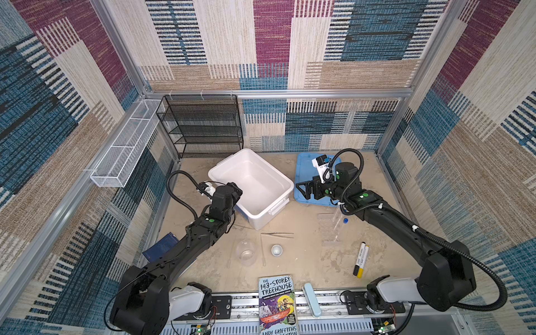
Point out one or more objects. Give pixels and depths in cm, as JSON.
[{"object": "clear test tube rack", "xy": [331, 234], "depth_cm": 90.9}, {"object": "metal tweezers", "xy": [279, 234], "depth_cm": 91.8}, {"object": "treehouse paperback book", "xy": [275, 289], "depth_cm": 75.8}, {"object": "clear glass flask", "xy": [246, 251], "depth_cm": 88.5}, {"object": "black mesh shelf rack", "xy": [190, 121], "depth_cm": 110.6}]
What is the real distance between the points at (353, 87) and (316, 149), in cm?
40.5
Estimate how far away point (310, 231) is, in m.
0.93
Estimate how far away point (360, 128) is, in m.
1.17
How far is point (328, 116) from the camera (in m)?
1.11
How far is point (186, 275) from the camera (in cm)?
81.7
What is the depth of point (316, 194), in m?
0.73
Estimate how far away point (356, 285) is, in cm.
79.1
